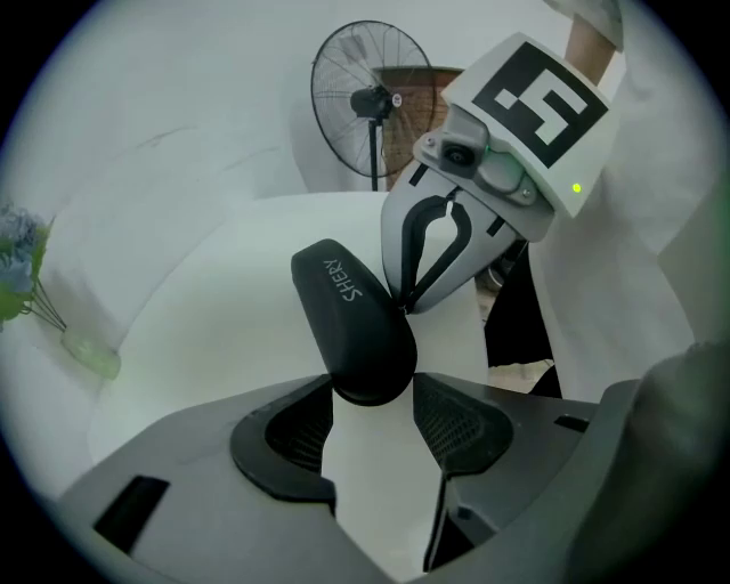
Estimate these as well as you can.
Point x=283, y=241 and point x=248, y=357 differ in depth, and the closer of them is point x=248, y=357.
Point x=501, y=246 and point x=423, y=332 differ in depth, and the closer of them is point x=501, y=246.
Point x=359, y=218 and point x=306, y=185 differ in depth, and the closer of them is point x=359, y=218.
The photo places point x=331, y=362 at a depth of 11.7 cm.
